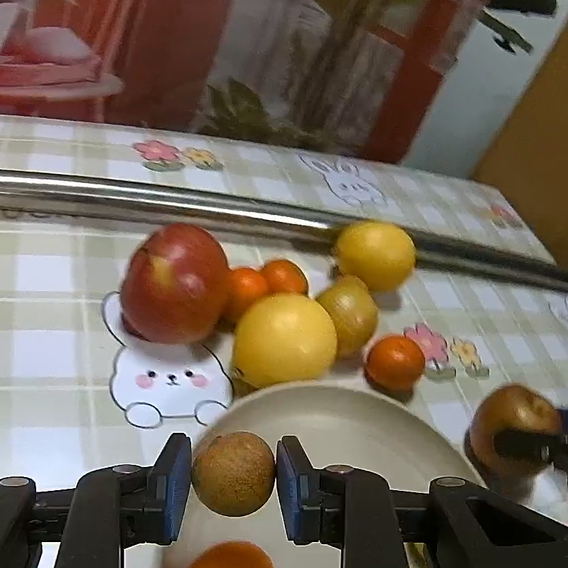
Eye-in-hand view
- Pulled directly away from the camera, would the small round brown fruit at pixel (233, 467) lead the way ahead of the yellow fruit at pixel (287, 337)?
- no
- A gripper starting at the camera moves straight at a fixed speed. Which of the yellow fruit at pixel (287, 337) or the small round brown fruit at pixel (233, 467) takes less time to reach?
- the small round brown fruit
